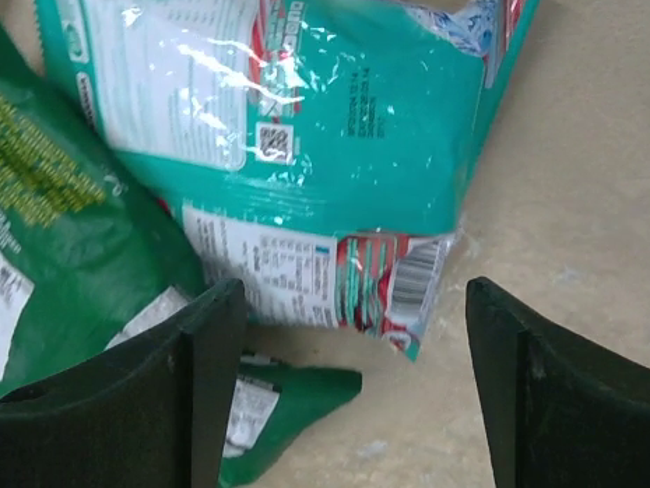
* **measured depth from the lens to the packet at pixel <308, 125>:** 0.17 meters
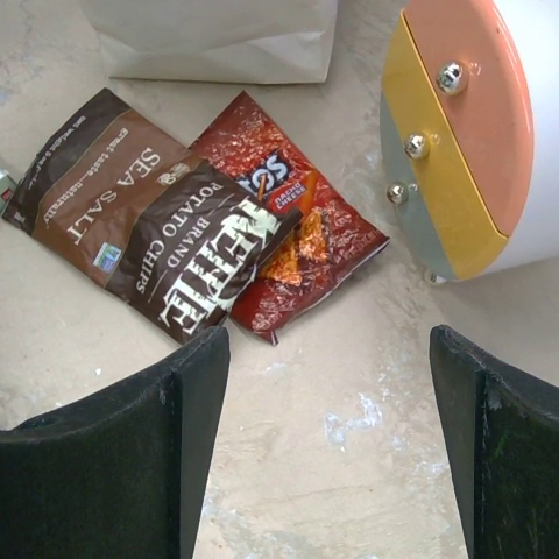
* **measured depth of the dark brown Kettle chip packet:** 0.43 meters
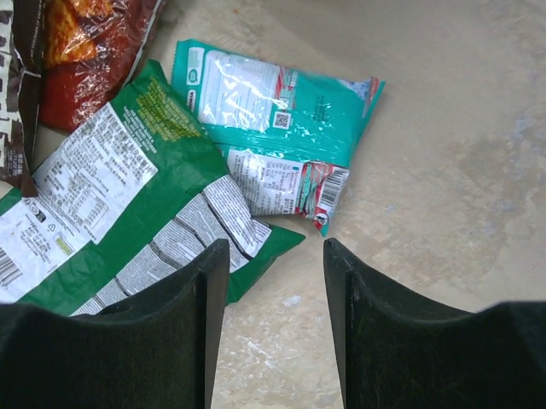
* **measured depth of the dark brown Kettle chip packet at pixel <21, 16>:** 0.23 meters
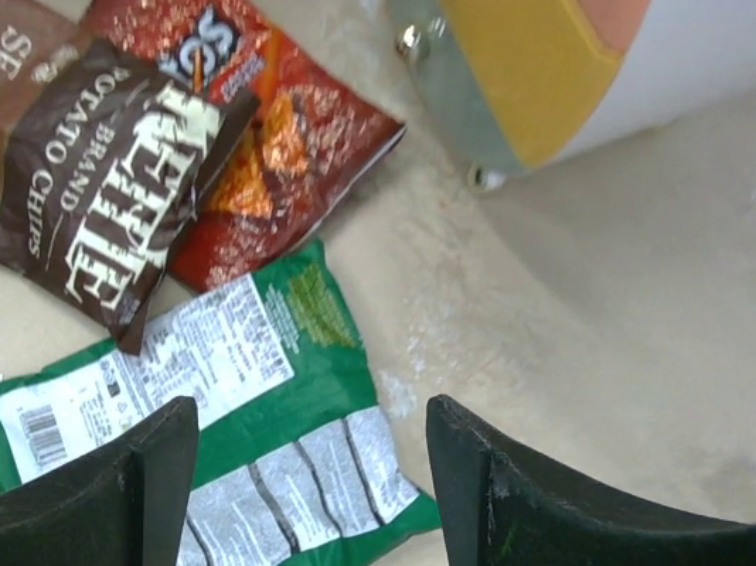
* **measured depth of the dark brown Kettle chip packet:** 0.33 meters
